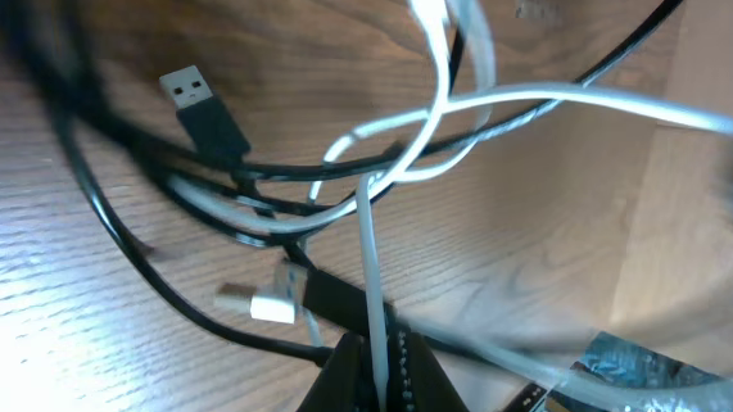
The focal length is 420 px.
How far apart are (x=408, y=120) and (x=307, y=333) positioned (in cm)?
13.4

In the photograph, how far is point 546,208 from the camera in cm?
42.9

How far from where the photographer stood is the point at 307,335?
0.230m

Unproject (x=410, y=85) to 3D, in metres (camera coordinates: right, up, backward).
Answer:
(0.025, 0.069, -0.238)

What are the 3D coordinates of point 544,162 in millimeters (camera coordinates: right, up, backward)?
(173, 42, -396)

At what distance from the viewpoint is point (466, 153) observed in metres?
0.296

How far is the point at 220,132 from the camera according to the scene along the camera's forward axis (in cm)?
16.8

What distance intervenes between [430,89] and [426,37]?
0.029 meters

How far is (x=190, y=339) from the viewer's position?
7.11 inches

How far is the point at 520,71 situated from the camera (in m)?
0.321

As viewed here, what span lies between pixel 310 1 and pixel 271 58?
0.102 ft

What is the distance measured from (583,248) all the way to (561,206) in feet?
0.448

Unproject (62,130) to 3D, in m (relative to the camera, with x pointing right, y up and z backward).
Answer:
(-0.094, 0.023, -0.132)

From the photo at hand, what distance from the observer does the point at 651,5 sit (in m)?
0.515

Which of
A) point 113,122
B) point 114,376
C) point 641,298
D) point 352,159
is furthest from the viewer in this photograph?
point 641,298

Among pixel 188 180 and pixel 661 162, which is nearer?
pixel 188 180

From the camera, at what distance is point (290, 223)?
20.1cm

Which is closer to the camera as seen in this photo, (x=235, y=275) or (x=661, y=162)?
(x=235, y=275)

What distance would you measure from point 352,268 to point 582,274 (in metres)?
0.479

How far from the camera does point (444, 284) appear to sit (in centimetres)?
32.1

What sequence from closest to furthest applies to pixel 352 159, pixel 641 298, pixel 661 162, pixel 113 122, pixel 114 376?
1. pixel 113 122
2. pixel 114 376
3. pixel 352 159
4. pixel 661 162
5. pixel 641 298

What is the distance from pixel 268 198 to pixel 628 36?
502 millimetres

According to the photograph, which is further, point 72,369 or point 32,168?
point 72,369
